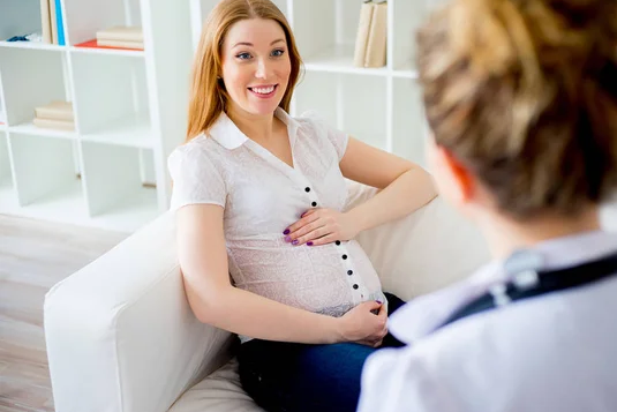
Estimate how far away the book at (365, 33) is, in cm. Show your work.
Endpoints: (368, 0), (357, 66)
Actual size ≈ 23.1 cm
Apparent size = √((368 - 357)² + (66 - 0)²) = 67 px
Focal length ≈ 830 px
Distance from the camera = focal length × actual size / apparent size = 830 × 23.1 / 67 = 286.2 cm
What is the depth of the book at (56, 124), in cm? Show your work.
Endpoints: (32, 122), (74, 126)
Actual size ≈ 16.6 cm
Apparent size = √((74 - 32)² + (126 - 122)²) = 42 px
Distance from the camera = focal length × actual size / apparent size = 830 × 16.6 / 42 = 328.0 cm
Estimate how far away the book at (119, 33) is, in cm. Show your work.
Endpoints: (96, 32), (143, 35)
Actual size ≈ 17.4 cm
Apparent size = √((143 - 96)² + (35 - 32)²) = 47 px
Distance from the camera = focal length × actual size / apparent size = 830 × 17.4 / 47 = 307.3 cm
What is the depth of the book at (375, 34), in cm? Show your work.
Endpoints: (377, 2), (375, 67)
Actual size ≈ 21.9 cm
Apparent size = √((377 - 375)² + (67 - 2)²) = 65 px
Distance from the camera = focal length × actual size / apparent size = 830 × 21.9 / 65 = 279.6 cm
